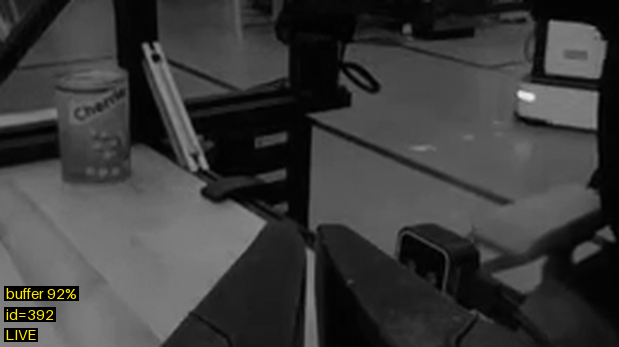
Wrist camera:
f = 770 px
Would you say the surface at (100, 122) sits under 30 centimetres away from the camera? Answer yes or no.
no

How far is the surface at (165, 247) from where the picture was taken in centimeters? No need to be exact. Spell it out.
fifty-eight centimetres

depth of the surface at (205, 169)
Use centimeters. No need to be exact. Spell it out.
seventy-three centimetres

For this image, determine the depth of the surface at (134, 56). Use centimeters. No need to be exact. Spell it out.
seventy-six centimetres

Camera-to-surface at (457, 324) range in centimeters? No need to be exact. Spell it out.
eight centimetres

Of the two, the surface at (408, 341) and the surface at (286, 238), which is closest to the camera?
the surface at (408, 341)

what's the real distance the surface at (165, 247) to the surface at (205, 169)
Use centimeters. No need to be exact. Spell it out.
sixteen centimetres

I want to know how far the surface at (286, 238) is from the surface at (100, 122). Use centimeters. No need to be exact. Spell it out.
sixty-one centimetres

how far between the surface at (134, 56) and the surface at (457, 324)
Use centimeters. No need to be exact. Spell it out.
seventy-two centimetres

